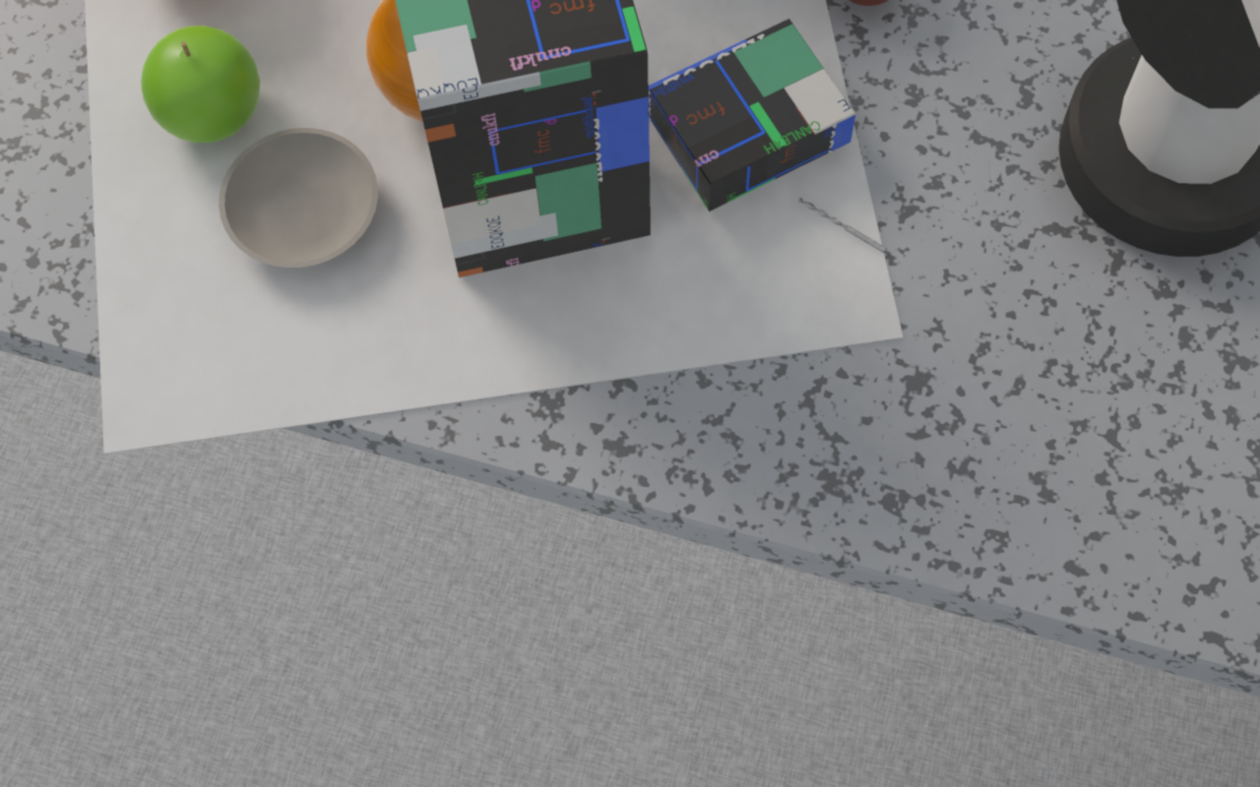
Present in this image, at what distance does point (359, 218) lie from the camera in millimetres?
960

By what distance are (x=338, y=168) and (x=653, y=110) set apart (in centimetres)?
16.8

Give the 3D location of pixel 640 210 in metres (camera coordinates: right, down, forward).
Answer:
(0.005, -0.092, 0.936)

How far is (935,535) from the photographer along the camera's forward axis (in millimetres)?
899

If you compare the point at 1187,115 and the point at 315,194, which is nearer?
the point at 1187,115

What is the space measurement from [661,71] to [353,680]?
2.970 ft

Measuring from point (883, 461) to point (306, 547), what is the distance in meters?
0.990

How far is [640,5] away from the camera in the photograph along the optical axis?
102.0 cm

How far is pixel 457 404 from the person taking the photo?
3.053 ft

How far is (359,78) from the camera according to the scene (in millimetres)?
1005

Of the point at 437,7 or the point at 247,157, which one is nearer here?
the point at 437,7

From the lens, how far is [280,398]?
3.058ft

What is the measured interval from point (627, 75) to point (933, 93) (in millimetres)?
241

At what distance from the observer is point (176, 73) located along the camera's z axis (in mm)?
944

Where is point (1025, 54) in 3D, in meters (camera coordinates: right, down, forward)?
(0.213, -0.183, 1.005)

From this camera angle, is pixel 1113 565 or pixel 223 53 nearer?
pixel 1113 565

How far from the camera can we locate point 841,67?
1.004 meters
